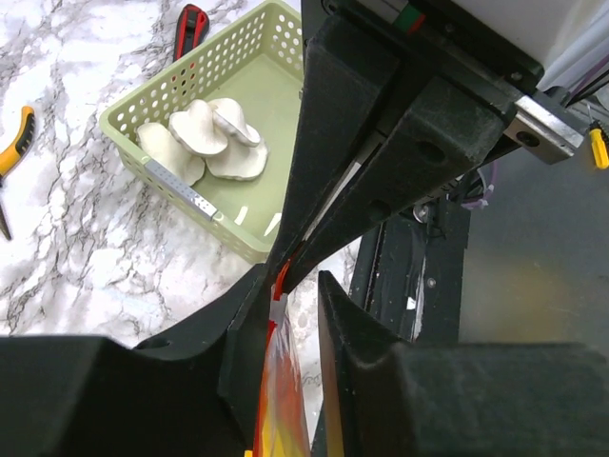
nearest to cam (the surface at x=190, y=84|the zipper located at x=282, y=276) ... the zipper located at x=282, y=276
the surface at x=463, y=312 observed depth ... 19.0 inches
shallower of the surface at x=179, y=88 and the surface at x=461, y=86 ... the surface at x=461, y=86
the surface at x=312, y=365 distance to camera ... 15.8 inches
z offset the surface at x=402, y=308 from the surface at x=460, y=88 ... 14.8 inches
